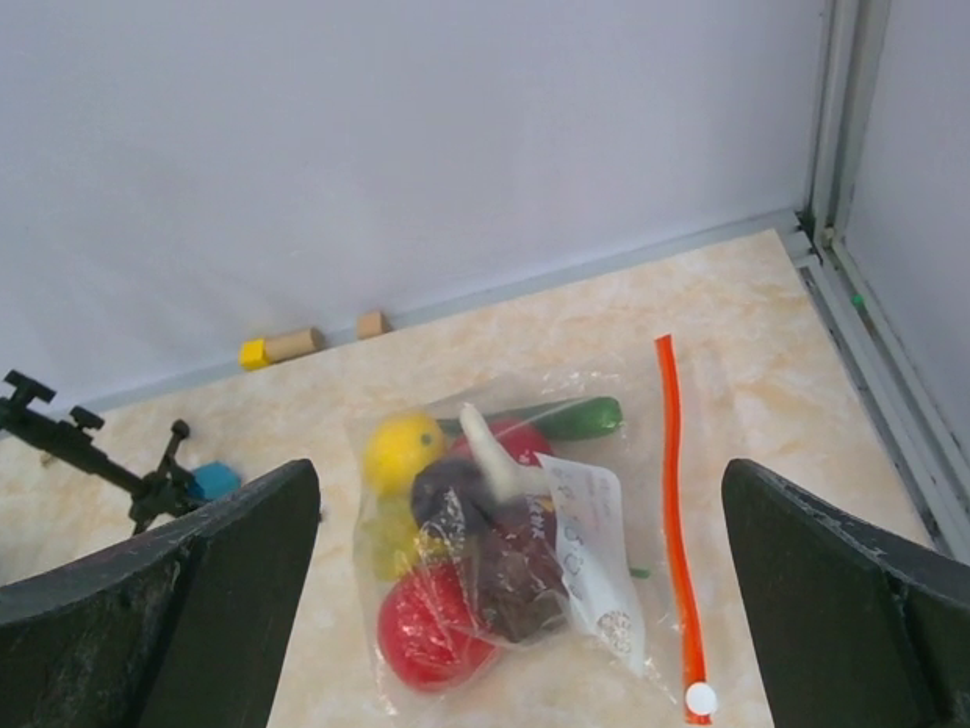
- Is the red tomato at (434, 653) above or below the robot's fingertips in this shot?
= below
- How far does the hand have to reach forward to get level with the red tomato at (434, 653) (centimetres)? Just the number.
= 5.6
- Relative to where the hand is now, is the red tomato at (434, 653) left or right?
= left
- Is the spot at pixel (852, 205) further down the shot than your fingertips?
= no
